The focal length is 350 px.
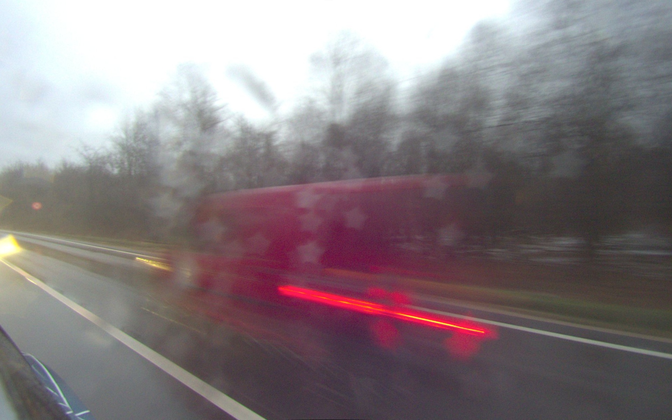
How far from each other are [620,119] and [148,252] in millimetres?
17874

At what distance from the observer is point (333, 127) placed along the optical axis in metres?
2.43

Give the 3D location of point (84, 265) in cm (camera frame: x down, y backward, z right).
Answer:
(168, -1057, -746)

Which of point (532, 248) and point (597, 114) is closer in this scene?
point (532, 248)

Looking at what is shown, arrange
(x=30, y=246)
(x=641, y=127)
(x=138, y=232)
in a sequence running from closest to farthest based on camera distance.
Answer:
(x=641, y=127)
(x=138, y=232)
(x=30, y=246)

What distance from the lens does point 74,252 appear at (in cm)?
1498

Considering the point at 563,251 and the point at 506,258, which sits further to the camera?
the point at 506,258

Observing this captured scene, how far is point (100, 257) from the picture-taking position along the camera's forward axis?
12.5 meters

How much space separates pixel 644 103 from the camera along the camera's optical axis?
8280 millimetres

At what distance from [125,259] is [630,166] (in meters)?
15.9

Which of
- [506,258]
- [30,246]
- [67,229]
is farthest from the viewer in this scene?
[67,229]

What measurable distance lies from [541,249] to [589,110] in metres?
9.70

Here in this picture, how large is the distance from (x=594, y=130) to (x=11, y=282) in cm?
1661

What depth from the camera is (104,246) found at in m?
17.8

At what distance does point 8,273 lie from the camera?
30.4ft

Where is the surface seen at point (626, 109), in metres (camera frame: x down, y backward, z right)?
(-2.49, -8.98, 7.60)

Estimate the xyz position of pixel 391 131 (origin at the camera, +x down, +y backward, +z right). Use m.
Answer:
(-0.51, -2.35, 0.41)

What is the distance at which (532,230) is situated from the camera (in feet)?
6.39

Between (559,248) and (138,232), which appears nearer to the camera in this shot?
(559,248)

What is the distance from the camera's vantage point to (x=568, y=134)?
11686 mm

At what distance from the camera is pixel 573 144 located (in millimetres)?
11419

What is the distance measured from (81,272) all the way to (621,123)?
16.3 meters

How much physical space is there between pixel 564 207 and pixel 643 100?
9321 millimetres
